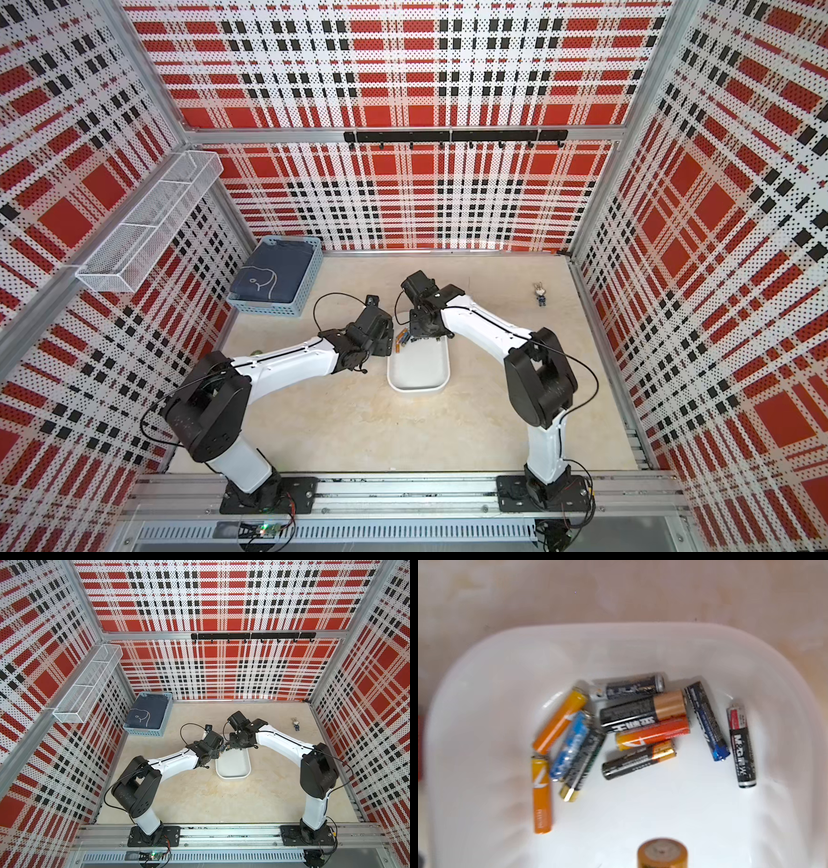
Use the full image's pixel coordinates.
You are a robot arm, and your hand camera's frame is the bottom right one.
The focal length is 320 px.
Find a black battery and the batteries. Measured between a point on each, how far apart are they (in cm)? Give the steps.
Black battery: at (742, 754), depth ≈ 18.2 cm
Batteries: at (634, 728), depth ≈ 18.6 cm
Offset across the image ≈ 6.3 cm
Depth offset = 18.6 - 18.2 = 0.4 cm
Straight-line distance = sqrt(offset across the image^2 + depth offset^2) = sqrt(6.3^2 + 0.4^2) = 6.3 cm
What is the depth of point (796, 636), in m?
0.180
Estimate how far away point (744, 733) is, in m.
0.182
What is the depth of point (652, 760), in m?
0.187
